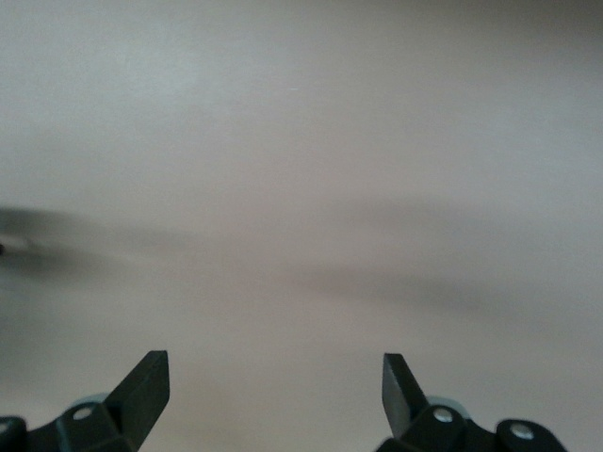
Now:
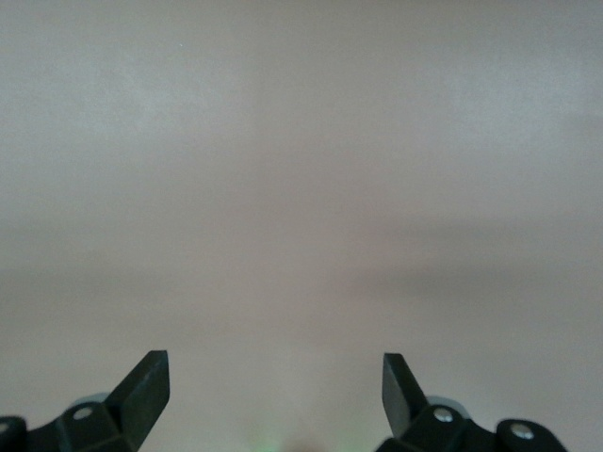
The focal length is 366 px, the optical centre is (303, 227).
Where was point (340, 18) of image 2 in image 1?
[515, 86]
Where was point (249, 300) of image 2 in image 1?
[318, 402]
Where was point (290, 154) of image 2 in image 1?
[409, 243]
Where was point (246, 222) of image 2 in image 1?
[335, 313]
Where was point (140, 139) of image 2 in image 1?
[223, 195]
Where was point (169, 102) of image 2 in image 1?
[268, 155]
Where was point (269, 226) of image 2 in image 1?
[363, 322]
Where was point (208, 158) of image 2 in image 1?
[304, 231]
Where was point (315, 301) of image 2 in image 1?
hidden
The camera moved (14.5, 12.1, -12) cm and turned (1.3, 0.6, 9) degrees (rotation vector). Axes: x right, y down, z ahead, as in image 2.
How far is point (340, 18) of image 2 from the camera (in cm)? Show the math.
Same point in image 1: (515, 86)
Lens distortion: small
With the camera's turn undone = (515, 86) rotated by (-1.3, -0.6, -9) degrees = (484, 66)
Disparity in x = 484 - 340 = 144 px
Pixels from centre = 484 - 303 = 181 px
Depth = (focal length × move right - pixels from centre × move ahead) / disparity = (366 × 14.5 - 181 × (-12)) / 144 = (5307 - (-2172)) / 144 = 7479 / 144 = 51.9 cm
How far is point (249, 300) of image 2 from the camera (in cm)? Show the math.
Same point in image 1: (318, 402)
Lens distortion: small
With the camera's turn undone = (318, 402) rotated by (-1.3, -0.6, -9) degrees = (342, 408)
Disparity in y = 408 - 300 = 108 px
Pixels from centre = 408 - 227 = 181 px
Depth = (focal length × move down - pixels from centre × move ahead) / disparity = (366 × 12.1 - 181 × (-12)) / 108 = (4428.6 - (-2172)) / 108 = 6600.6 / 108 = 61.1 cm
